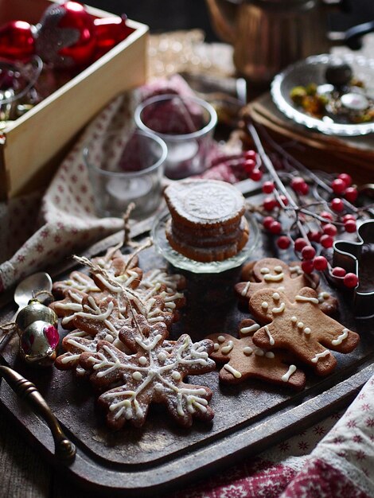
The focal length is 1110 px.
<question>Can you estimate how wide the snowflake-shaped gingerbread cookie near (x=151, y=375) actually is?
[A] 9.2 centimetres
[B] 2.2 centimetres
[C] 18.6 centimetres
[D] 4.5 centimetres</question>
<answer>A</answer>
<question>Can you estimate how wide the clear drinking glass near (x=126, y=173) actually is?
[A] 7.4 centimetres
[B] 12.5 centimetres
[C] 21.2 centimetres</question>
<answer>A</answer>
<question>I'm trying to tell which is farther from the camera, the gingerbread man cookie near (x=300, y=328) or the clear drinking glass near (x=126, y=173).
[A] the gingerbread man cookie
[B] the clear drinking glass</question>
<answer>B</answer>
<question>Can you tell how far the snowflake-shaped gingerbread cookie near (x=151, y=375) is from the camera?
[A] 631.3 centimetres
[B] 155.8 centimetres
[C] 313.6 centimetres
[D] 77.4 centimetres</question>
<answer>D</answer>
